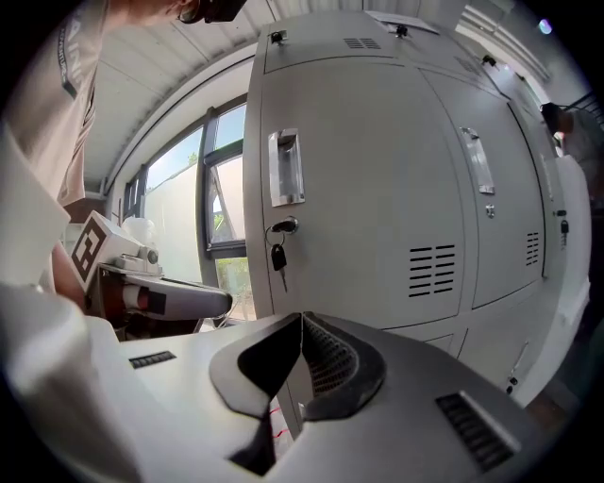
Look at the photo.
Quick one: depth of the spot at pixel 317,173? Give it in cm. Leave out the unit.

16.2

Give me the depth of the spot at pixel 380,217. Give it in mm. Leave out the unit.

149

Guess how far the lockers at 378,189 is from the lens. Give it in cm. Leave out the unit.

14.7

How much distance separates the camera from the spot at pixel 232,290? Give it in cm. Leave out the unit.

111.0

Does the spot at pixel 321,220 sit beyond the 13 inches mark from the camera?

No.

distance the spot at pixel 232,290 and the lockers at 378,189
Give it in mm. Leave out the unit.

1272

